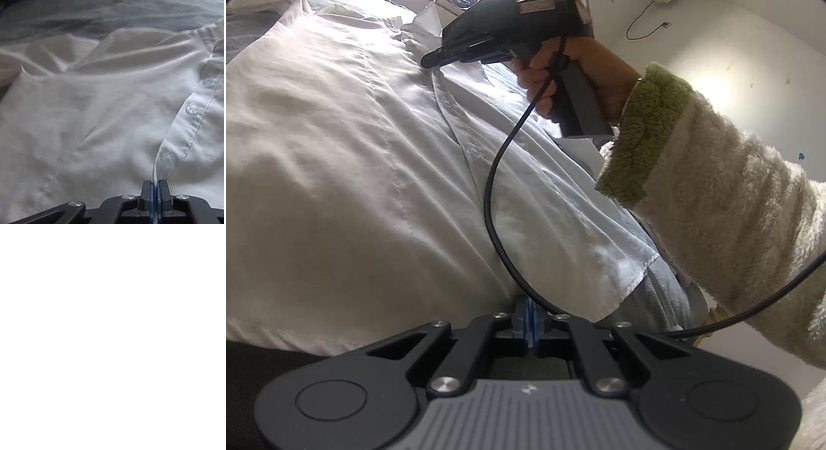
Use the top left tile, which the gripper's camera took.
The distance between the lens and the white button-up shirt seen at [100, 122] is 238 mm.
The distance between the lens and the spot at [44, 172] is 203 mm.
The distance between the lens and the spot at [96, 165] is 200 mm.
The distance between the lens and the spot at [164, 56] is 323 mm.
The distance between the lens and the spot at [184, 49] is 331 mm.
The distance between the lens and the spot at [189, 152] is 194 mm.
